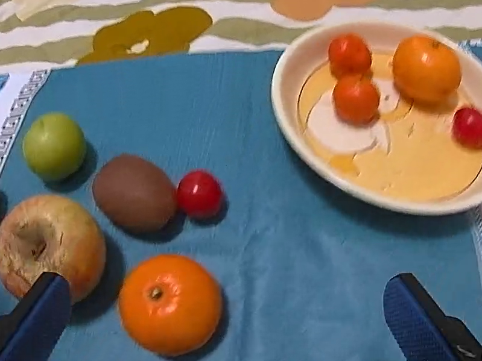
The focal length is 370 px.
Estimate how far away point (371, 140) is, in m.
0.26
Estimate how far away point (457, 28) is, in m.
0.59
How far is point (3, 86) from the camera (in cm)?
37.4
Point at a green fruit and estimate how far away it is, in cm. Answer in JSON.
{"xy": [55, 145], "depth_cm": 25.3}
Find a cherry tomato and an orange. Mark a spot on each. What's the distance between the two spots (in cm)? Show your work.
Cherry tomato: pixel (199, 194), depth ≈ 23.2 cm
Orange: pixel (169, 301), depth ≈ 17.8 cm
Gap across the image ≈ 5.3 cm
Depth gap = 23.2 - 17.8 = 5.4 cm
Total distance = sqrt(gap across the image^2 + depth gap^2) = sqrt(5.3^2 + 5.4^2) = 7.6 cm
